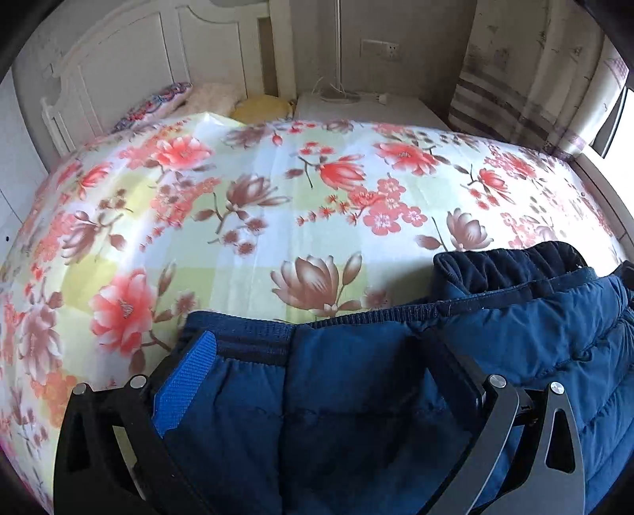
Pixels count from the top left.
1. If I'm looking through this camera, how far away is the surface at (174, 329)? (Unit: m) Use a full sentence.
The surface at (174, 329) has a depth from the camera of 0.151 m.
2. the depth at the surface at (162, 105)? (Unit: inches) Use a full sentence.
The surface at (162, 105) appears at a camera distance of 21.0 in.
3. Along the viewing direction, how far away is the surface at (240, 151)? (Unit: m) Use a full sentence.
The range from the camera to the surface at (240, 151) is 0.273 m.
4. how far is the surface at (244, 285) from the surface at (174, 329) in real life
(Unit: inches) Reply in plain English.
Straight-line distance, the surface at (174, 329) to the surface at (244, 285): 2.5 in.
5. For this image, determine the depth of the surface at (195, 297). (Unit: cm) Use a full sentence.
The depth of the surface at (195, 297) is 16.5 cm.
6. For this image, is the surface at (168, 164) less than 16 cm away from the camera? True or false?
False.
